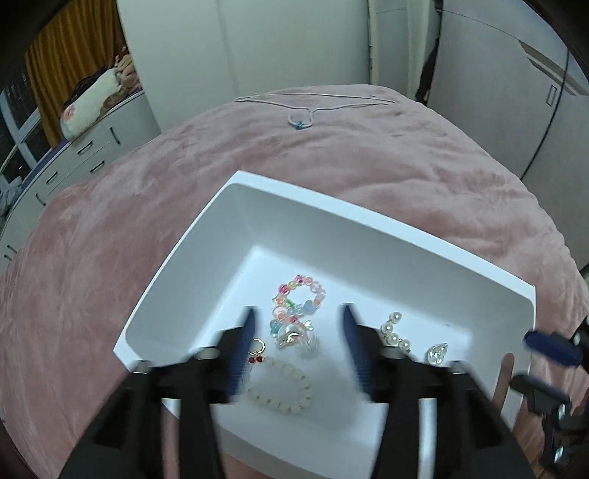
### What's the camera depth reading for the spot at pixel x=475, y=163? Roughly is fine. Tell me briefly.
The camera is 29 cm from the spot at pixel x=475, y=163.

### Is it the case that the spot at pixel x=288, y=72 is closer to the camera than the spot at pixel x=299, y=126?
no

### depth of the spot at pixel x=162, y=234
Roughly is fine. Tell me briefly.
27 cm.

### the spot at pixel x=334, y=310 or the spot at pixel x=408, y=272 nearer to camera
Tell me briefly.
That's the spot at pixel x=408, y=272.

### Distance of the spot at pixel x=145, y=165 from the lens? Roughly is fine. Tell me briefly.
It's roughly 37 cm from the lens.

